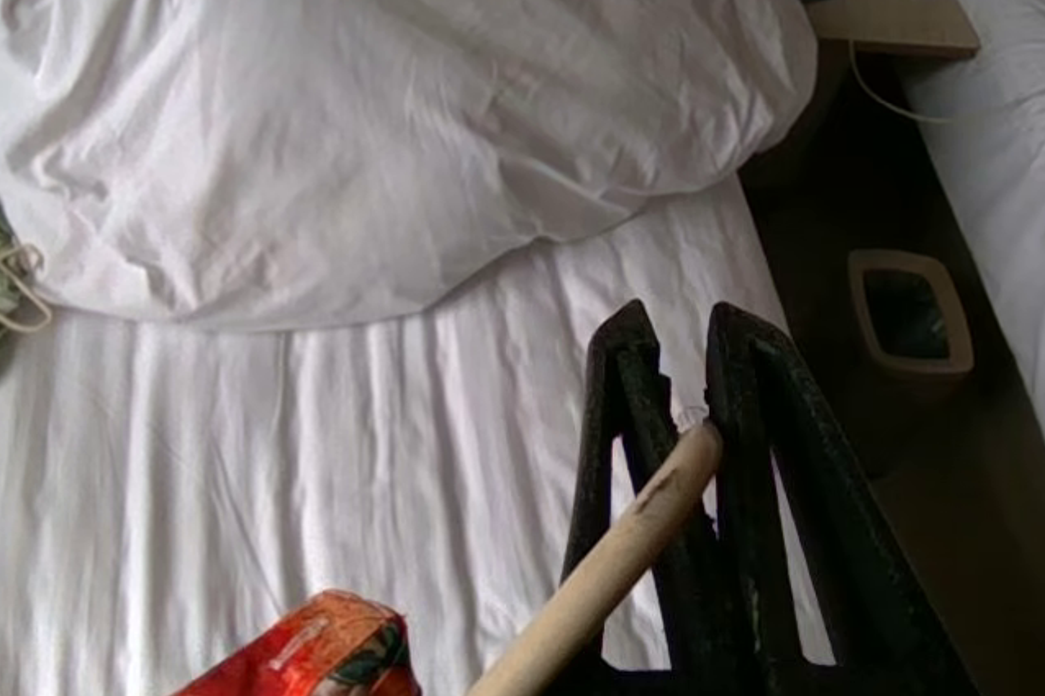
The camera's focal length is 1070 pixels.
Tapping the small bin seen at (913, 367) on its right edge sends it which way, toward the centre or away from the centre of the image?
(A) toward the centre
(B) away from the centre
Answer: A
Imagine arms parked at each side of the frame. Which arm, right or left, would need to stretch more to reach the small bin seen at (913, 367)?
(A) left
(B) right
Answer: A
